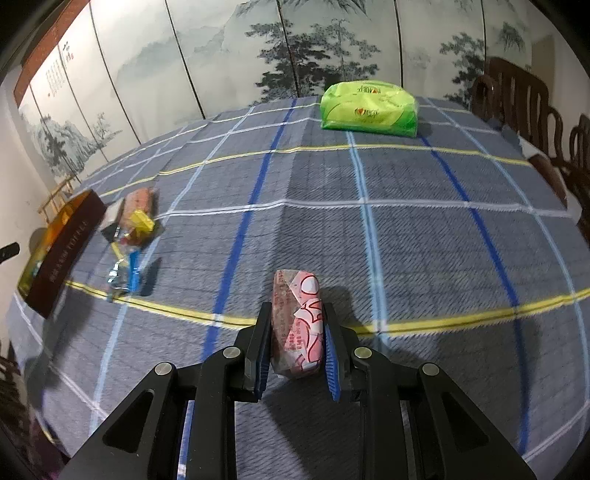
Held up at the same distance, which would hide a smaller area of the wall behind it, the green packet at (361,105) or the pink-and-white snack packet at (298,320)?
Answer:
the pink-and-white snack packet
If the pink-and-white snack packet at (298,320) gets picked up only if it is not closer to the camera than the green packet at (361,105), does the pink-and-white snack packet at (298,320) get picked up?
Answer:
no
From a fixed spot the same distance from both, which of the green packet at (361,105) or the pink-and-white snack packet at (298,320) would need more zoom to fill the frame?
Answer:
the pink-and-white snack packet
